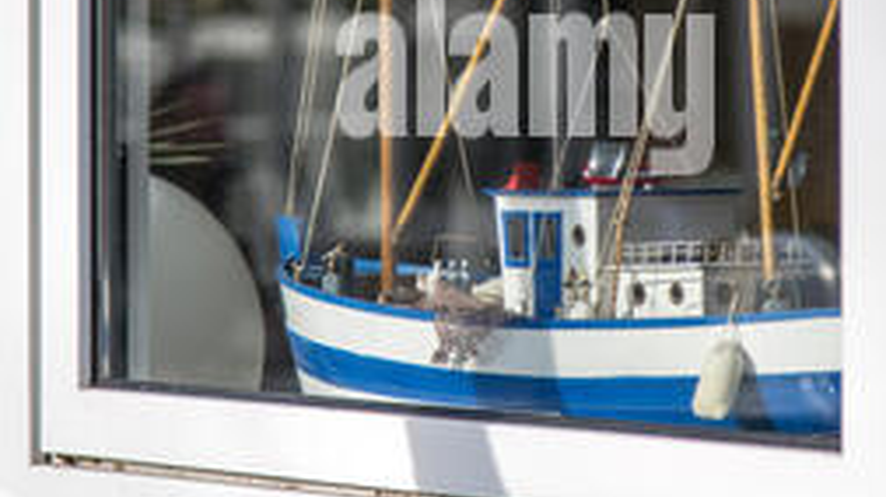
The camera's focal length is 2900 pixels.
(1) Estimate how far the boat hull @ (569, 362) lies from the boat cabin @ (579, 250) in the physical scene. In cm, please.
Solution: 8.7
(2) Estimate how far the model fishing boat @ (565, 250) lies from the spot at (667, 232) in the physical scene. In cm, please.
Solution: 6.7
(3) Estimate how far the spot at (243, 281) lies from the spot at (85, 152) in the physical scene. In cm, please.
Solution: 14.8
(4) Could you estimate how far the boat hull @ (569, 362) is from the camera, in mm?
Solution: 1453
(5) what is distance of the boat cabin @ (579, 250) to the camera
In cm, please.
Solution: 152.2
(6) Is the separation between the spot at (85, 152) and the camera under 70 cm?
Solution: No
